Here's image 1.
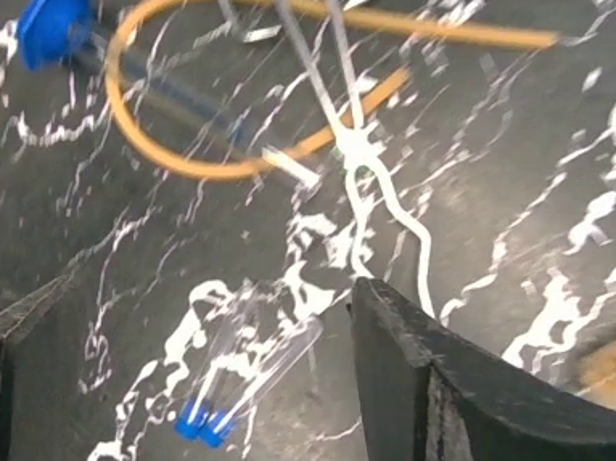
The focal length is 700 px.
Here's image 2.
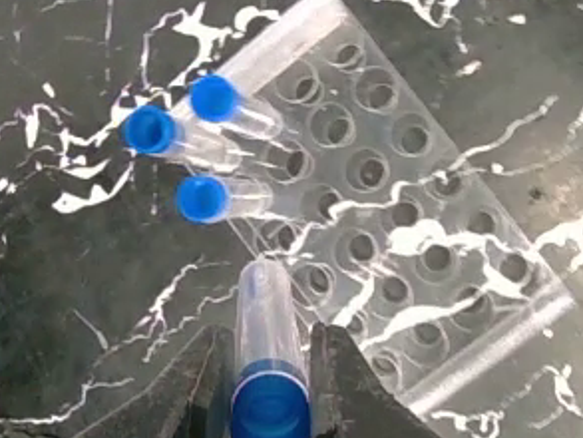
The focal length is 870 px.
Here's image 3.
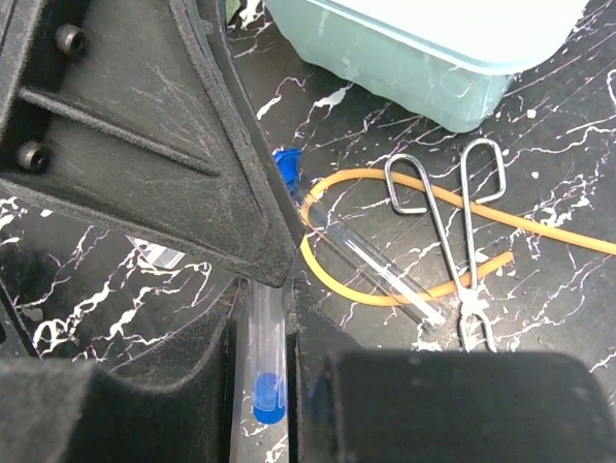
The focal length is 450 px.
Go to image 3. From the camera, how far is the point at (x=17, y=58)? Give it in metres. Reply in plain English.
Close to 0.10 meters.
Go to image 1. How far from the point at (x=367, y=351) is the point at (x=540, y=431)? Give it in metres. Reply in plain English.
~0.07 meters
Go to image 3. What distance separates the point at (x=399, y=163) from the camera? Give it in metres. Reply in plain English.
Roughly 0.36 meters.
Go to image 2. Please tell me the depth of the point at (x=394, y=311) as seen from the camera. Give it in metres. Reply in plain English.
Roughly 0.31 meters from the viewpoint.
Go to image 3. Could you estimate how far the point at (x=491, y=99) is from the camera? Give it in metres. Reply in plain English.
0.29 meters.
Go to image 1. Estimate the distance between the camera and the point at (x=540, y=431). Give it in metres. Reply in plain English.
Close to 0.07 meters.
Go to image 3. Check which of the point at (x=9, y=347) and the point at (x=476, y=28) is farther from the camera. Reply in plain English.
the point at (x=9, y=347)
